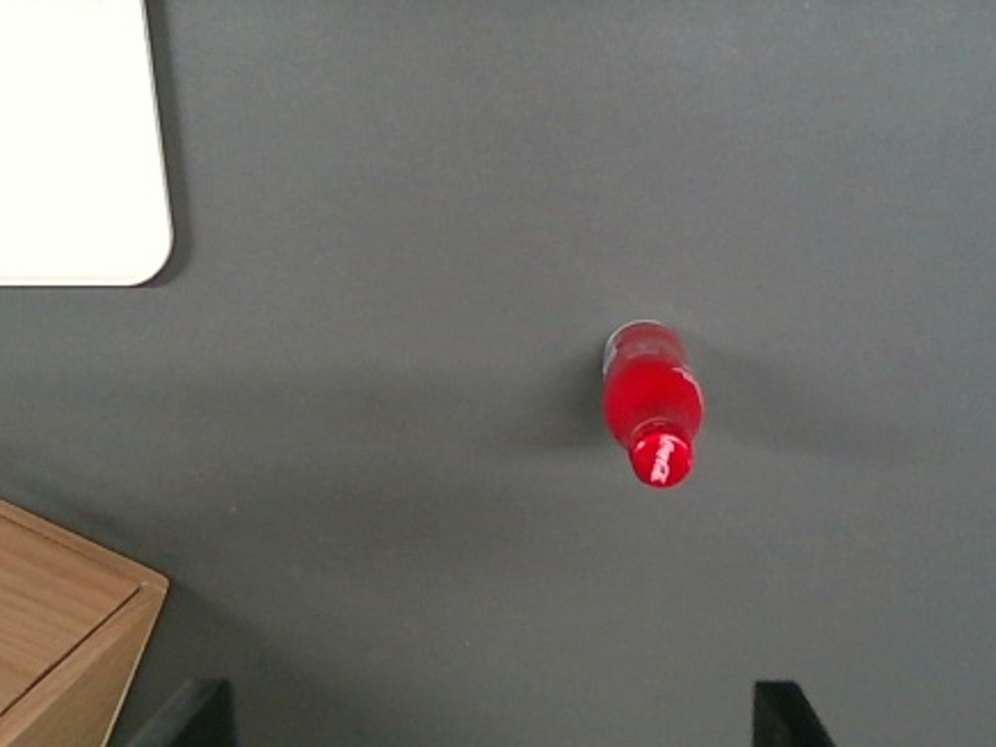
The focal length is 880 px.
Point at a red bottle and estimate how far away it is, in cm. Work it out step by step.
Position in the image: (652, 394)
Edge pixels: (604, 404), (702, 404)
Size in pixels = 702 - 604 = 98 px
Real size ≈ 5.0 cm
Distance = focal length * real size / size in pixels = 880 * 5.0 / 98 = 44.9 cm
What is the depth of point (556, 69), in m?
0.53
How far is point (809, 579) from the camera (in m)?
0.61
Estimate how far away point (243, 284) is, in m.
0.57
